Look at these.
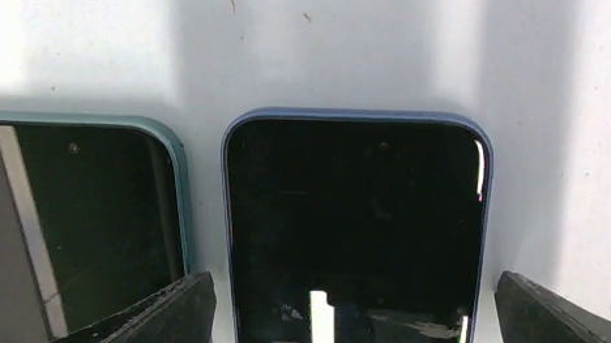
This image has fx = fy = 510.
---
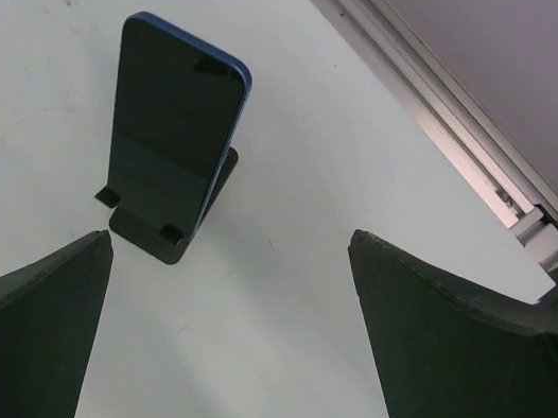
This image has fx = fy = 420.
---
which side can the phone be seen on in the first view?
left
